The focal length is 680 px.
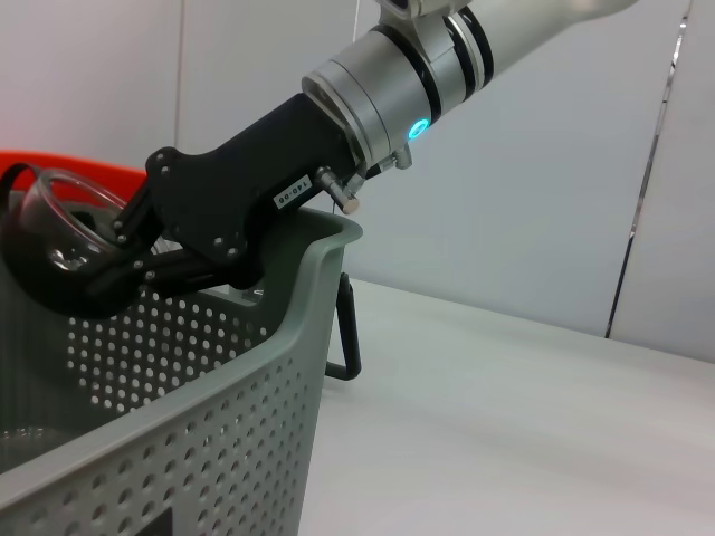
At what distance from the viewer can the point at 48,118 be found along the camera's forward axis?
50.6 cm

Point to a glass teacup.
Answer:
(63, 251)

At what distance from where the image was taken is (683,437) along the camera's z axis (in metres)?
0.605

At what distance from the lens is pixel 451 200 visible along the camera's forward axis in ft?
2.980

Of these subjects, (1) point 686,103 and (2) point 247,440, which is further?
(1) point 686,103

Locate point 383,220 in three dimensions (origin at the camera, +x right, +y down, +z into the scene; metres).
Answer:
(0.047, -0.073, 0.951)

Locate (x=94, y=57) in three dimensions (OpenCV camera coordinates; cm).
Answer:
(-20.3, -17.1, 54.5)

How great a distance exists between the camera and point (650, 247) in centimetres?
83.0

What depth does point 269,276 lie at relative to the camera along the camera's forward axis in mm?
385

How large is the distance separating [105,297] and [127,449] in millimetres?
151

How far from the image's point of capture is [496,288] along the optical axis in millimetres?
907

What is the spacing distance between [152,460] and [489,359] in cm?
54.8

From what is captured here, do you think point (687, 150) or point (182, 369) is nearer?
point (182, 369)

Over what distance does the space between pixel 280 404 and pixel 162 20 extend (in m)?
0.464

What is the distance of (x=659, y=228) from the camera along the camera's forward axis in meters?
0.822

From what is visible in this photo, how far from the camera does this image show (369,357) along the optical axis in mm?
686

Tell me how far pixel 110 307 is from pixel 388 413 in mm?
294

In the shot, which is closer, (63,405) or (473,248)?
(63,405)
